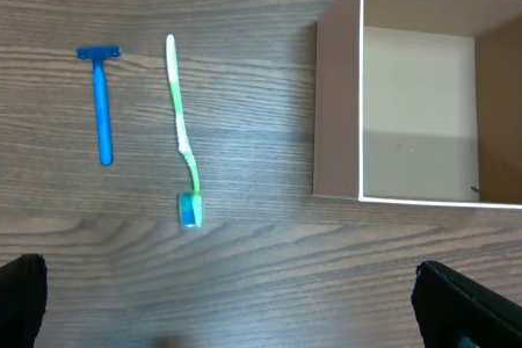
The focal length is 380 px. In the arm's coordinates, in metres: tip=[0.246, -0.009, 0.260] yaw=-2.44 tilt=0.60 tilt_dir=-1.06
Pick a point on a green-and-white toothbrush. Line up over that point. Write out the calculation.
Green-and-white toothbrush: pixel (190, 197)
Where the gripper would land: (194, 211)
Error right in the picture ≈ -0.004 m
Error up in the picture ≈ 0.012 m
Picture right, in the arm's axes = (cos(yaw), sin(yaw)) = (cos(-2.44), sin(-2.44)) = (-0.764, -0.645)
Picture up, in the arm's axes = (-sin(yaw), cos(yaw)) = (0.645, -0.764)
Move = error right · picture right + error up · picture up = -0.004 · (-0.764, -0.645) + 0.012 · (0.645, -0.764) = (0.011, -0.007) m
Target = tip + move = (0.246, -0.009) + (0.011, -0.007) = (0.257, -0.016) m
Distance to move = √(0.011² + (-0.007)²) = 0.013 m
Lined up to begin with (within 0.02 m)? 0.013 < 0.02, so yes
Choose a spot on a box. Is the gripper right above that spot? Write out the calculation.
Box: pixel (446, 132)
Where the gripper would land: (194, 211)
Error right in the picture ≈ 0.268 m
Error up in the picture ≈ 0.083 m
Picture right, in the arm's axes = (cos(yaw), sin(yaw)) = (cos(-2.44), sin(-2.44)) = (-0.764, -0.645)
Picture up, in the arm's axes = (-sin(yaw), cos(yaw)) = (0.645, -0.764)
Move = error right · picture right + error up · picture up = 0.268 · (-0.764, -0.645) + 0.083 · (0.645, -0.764) = (-0.151, -0.236) m
Target = tip + move = (0.246, -0.009) + (-0.151, -0.236) = (0.095, -0.245) m
Distance to move = √((-0.151)² + (-0.236)²) = 0.280 m
Lined up (within 0.02 m)? 0.280 ≥ 0.02, so no
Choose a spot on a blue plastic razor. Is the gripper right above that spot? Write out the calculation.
Blue plastic razor: pixel (98, 53)
Where the gripper would land: (194, 211)
Error right in the picture ≈ -0.095 m
Error up in the picture ≈ 0.147 m
Picture right, in the arm's axes = (cos(yaw), sin(yaw)) = (cos(-2.44), sin(-2.44)) = (-0.764, -0.645)
Picture up, in the arm's axes = (-sin(yaw), cos(yaw)) = (0.645, -0.764)
Move = error right · picture right + error up · picture up = -0.095 · (-0.764, -0.645) + 0.147 · (0.645, -0.764) = (0.167, -0.051) m
Target = tip + move = (0.246, -0.009) + (0.167, -0.051) = (0.413, -0.060) m
Distance to move = √(0.167² + (-0.051)²) = 0.175 m
Lined up (within 0.02 m)? 0.175 ≥ 0.02, so no
